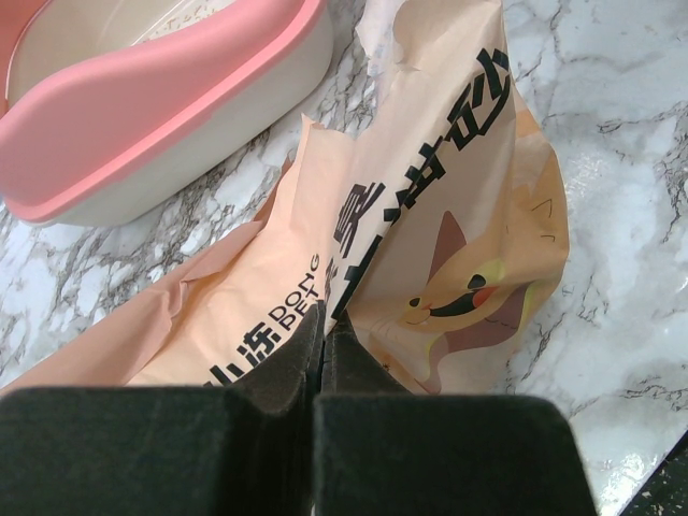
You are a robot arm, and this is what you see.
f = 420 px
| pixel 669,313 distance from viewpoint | 9.1 in |
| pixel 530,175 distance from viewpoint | 7.2 in |
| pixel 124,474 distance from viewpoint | 1.2 in |
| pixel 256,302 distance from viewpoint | 6.9 in |
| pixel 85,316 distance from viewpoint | 17.2 in |
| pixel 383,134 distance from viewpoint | 4.8 in |
